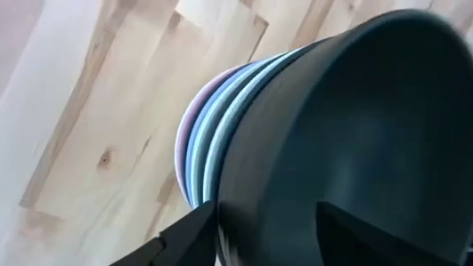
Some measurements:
Where does the top black bowl at (372,151) sit laterally compared with the fingertips?
7.0 cm to the right

wrist view, how much up or down to line the jaws with the top black bowl at (372,151)?
0.2 cm up

Range to the top black bowl at (372,151)?
around 17.5 cm

